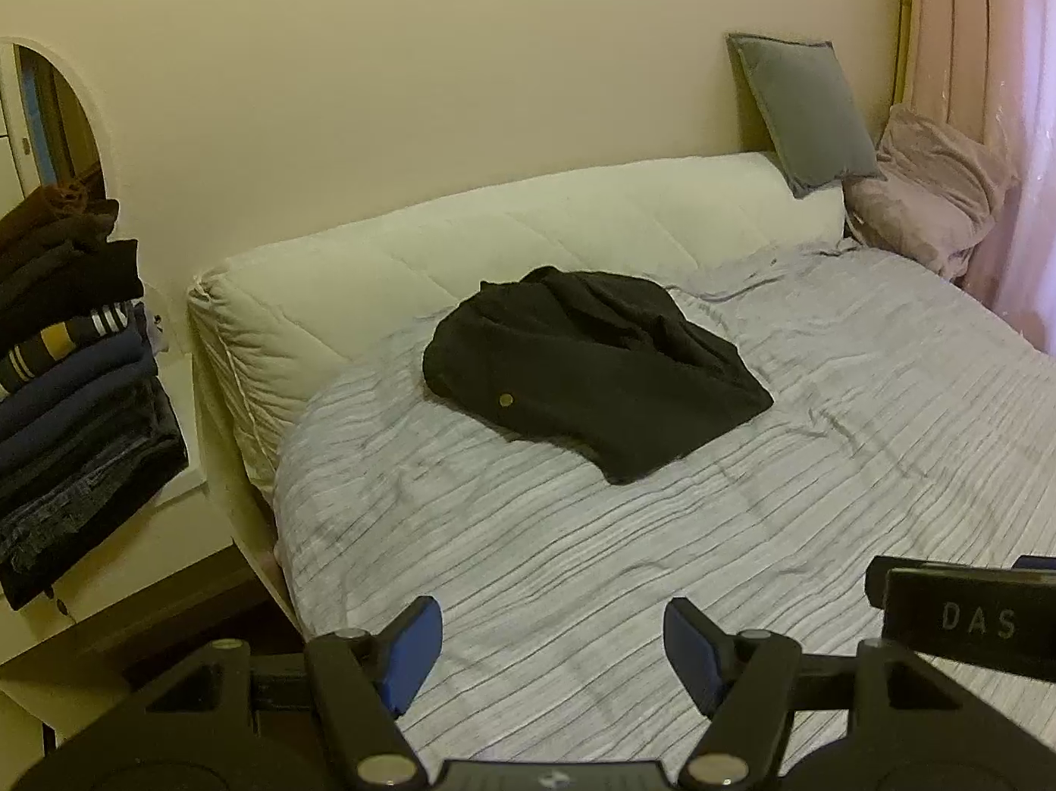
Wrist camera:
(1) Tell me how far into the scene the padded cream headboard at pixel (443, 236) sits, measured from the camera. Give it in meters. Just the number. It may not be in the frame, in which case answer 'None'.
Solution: 0.860
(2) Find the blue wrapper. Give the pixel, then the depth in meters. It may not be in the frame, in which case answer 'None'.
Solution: None
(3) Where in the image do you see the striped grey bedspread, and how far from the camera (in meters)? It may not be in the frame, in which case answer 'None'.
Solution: (639, 562), 0.603m
